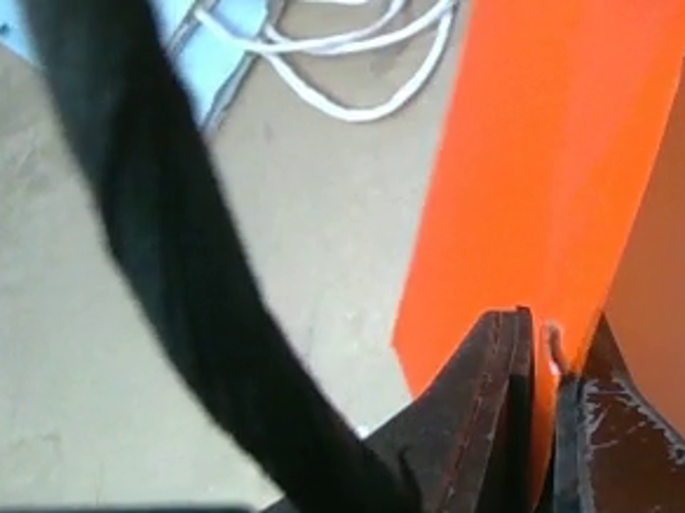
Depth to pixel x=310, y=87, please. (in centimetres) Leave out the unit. 42.8
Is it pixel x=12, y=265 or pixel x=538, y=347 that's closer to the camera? pixel x=538, y=347
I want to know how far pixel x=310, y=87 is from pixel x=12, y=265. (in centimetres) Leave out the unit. 17.2
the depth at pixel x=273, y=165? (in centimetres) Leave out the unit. 43.5
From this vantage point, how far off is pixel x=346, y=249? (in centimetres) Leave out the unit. 40.4
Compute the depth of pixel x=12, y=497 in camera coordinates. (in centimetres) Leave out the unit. 47.3
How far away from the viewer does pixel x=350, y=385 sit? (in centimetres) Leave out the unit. 38.8
